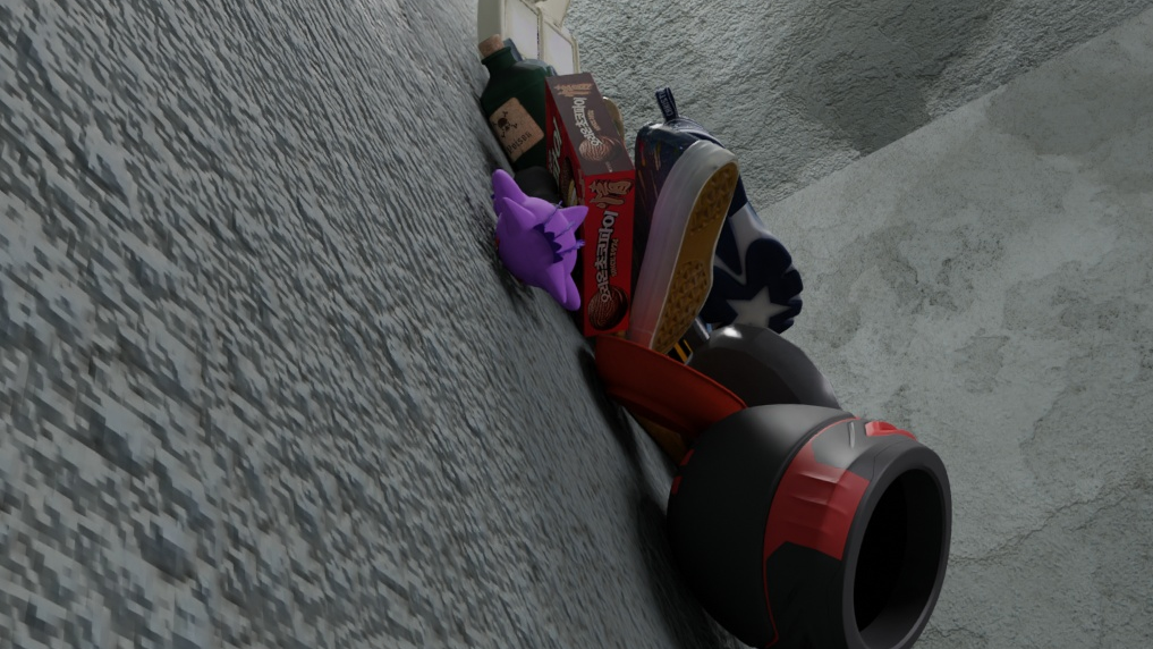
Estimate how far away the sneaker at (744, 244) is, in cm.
102.0
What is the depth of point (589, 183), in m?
0.785
